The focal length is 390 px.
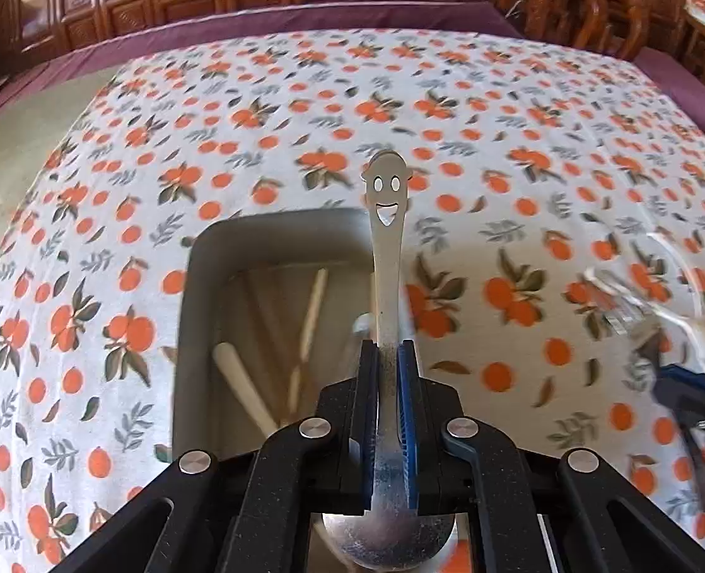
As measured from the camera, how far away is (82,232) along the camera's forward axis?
12.01 inches

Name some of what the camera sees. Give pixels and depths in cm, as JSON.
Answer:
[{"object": "box", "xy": [188, 332], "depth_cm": 20.0}, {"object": "spoon", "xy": [388, 269], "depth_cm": 12.0}]

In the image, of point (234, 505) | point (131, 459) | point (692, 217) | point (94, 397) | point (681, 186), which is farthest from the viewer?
point (681, 186)

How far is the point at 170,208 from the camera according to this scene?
0.316 m

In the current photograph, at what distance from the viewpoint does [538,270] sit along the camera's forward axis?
0.273 m

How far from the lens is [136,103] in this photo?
0.434m

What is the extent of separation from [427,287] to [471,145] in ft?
0.587

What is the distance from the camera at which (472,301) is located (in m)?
0.260

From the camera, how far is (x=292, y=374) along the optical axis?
23.3cm

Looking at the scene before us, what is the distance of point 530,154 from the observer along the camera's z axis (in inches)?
13.84

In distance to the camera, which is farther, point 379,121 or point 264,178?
point 379,121

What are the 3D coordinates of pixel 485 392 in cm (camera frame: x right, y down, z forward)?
(8.1, 6.7, 22.4)

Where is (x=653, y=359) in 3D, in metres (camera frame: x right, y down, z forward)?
(0.225, 0.061, 0.225)

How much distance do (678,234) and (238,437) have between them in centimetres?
43.1

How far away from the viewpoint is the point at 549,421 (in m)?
0.210

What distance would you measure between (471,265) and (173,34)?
3.688ft

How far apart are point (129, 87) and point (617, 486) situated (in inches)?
26.03

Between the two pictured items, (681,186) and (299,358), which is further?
(681,186)
